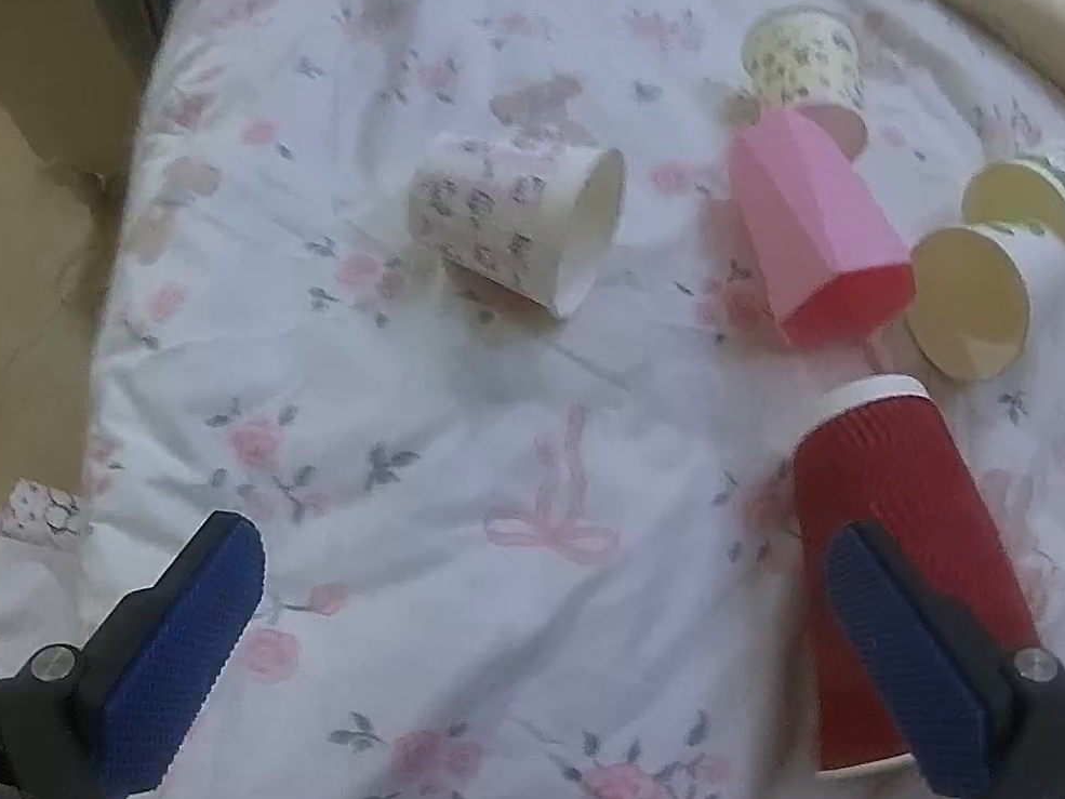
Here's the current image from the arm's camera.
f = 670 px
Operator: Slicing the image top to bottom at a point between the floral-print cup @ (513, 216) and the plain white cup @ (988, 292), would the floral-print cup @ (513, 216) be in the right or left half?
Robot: Left
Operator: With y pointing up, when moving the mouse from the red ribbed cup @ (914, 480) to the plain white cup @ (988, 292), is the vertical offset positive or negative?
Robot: Positive
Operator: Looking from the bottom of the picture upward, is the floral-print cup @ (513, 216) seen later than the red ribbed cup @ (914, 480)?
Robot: Yes
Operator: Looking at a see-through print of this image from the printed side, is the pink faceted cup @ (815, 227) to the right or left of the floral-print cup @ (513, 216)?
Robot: Right
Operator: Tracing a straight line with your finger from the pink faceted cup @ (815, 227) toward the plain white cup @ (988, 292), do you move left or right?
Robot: Right
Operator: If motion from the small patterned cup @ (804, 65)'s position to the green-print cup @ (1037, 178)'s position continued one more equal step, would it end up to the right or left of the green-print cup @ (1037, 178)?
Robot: Right
